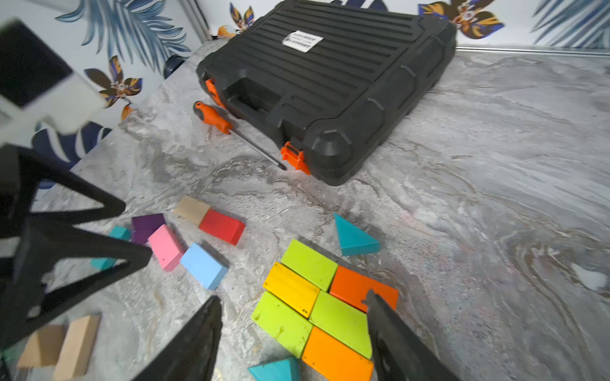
| the black case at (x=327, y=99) left or right of hand | Right. |
| wrist-cam end effector alignment to the screwdriver | Left 17.4cm and up 2.2cm. |
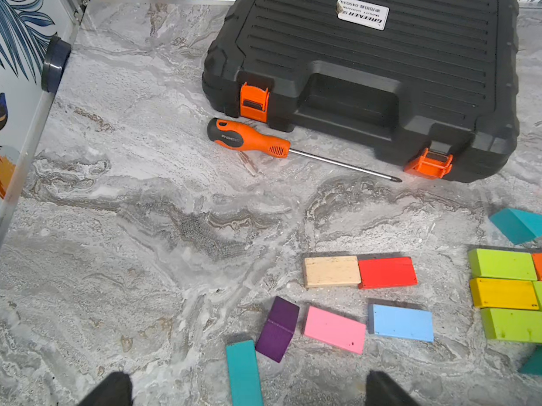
| the pink brick left or right of hand | Right. |
